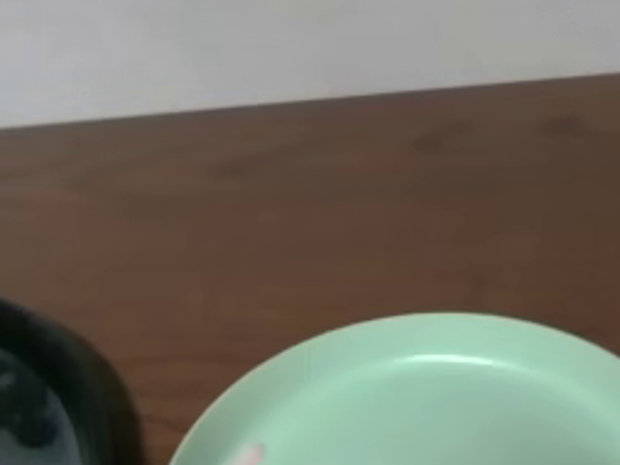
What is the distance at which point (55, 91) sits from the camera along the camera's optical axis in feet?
2.12

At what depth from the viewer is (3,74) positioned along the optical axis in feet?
2.10

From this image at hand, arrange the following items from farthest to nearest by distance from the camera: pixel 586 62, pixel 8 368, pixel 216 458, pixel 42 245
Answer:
pixel 586 62 → pixel 42 245 → pixel 8 368 → pixel 216 458

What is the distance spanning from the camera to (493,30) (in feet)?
1.93

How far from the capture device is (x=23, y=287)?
1.504 ft

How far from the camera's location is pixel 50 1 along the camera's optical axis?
0.60 meters

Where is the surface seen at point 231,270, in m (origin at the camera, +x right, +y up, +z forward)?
(-0.043, -0.021, 0.444)

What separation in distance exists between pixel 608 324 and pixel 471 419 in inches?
3.74

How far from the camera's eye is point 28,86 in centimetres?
64.5

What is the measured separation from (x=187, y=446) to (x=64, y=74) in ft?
1.38

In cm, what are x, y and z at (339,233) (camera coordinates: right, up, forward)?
(1.7, 0.0, 46.1)

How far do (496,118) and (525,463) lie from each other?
1.032 feet

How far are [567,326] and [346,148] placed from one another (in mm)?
230

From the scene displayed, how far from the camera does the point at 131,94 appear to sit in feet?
2.10

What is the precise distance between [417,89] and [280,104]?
109 millimetres

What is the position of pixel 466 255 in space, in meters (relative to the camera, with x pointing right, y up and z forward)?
(0.084, -0.012, 0.425)

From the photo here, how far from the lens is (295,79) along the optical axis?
62.2 centimetres

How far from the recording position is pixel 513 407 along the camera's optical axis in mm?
316

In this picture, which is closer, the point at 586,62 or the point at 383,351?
the point at 383,351

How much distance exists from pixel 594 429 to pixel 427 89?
1.205ft

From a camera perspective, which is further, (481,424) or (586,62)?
(586,62)

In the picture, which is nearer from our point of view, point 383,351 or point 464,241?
point 383,351

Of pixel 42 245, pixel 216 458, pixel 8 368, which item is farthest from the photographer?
pixel 42 245
